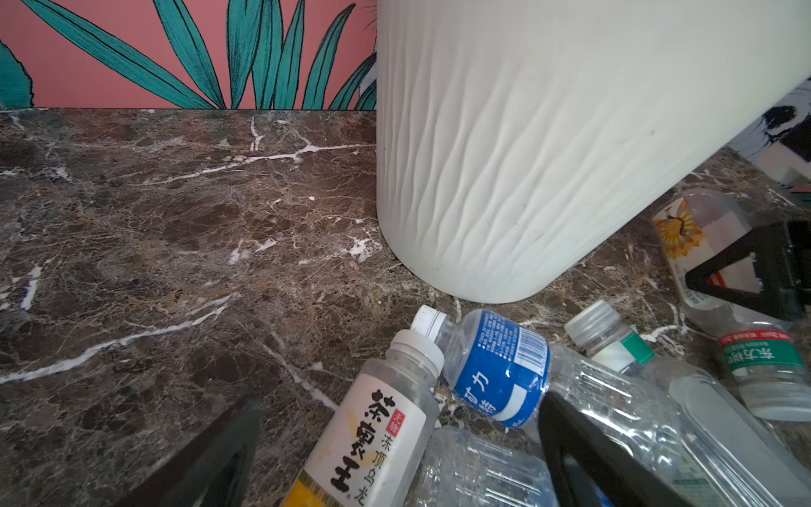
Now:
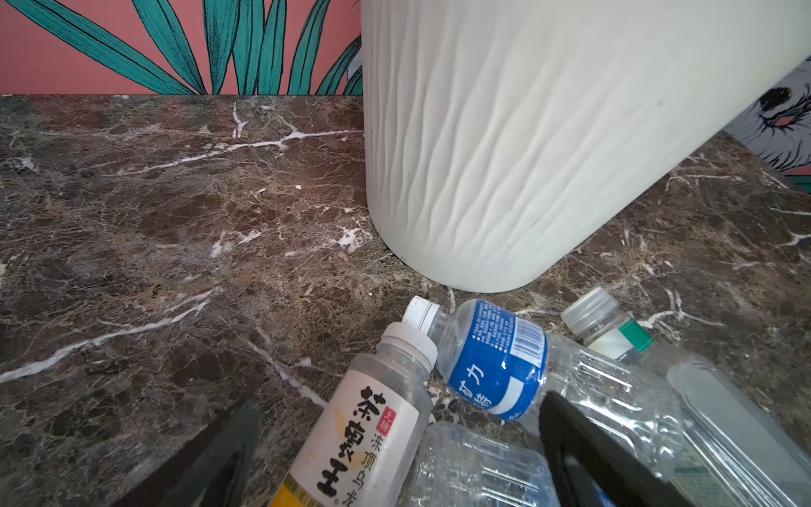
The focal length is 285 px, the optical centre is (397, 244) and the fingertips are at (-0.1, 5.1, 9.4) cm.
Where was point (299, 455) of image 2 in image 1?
[312, 454]
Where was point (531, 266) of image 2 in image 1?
[535, 279]
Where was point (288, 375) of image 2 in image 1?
[301, 378]
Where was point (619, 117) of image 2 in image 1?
[615, 144]
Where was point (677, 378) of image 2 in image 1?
[678, 391]
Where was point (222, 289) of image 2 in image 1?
[240, 294]
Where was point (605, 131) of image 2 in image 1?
[603, 155]
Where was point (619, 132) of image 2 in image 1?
[616, 156]
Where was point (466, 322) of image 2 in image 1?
[472, 331]
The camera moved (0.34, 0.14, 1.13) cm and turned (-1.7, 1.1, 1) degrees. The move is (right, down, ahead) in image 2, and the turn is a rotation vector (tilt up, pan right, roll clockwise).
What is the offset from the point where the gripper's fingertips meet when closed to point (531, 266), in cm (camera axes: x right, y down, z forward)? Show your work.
In image 1: (535, 279)
Lens distortion: small
Without the rotation = (535, 279) rotated by (1.7, -1.1, -1) degrees = (528, 268)
Parallax in x = 528 - 531 = -3 px, too small to triangulate
Estimated depth ≈ 22.9 cm
Right of the camera = (x - centre x) × depth / focal length = (531 - 397) × 22.9 / 285 = 10.8 cm
Down from the camera = (y - centre y) × depth / focal length = (266 - 244) × 22.9 / 285 = 1.8 cm
From the fingertips = (right, down, depth) - fingertips = (10.8, 1.8, 22.9) - (-0.1, 5.1, 9.4) = (10.9, -3.3, 13.5) cm
If I closed now, would that point be between the fingertips? no
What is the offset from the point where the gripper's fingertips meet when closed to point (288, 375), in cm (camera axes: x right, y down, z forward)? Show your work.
In image 1: (301, 378)
Lens distortion: small
Without the rotation = (301, 378) rotated by (1.7, -1.1, -1) degrees = (298, 370)
Parallax in x = 298 - 288 = 10 px
Pixels from centre = 298 - 397 = -99 px
Depth = (focal length × move right - pixels from centre × move ahead) / parallax = (285 × 0.34 - (-99) × 1.13) / 10 = (96.9 - (-111.87)) / 10 = 208.77 / 10 = 20.9 cm
Right of the camera ≈ -8.0 cm
Down from the camera ≈ 9.0 cm
From the fingertips = (right, down, depth) - fingertips = (-8.0, 9.0, 20.9) - (-0.1, 5.1, 9.4) = (-7.9, 3.9, 11.5) cm
If I closed now, would that point be between the fingertips? no
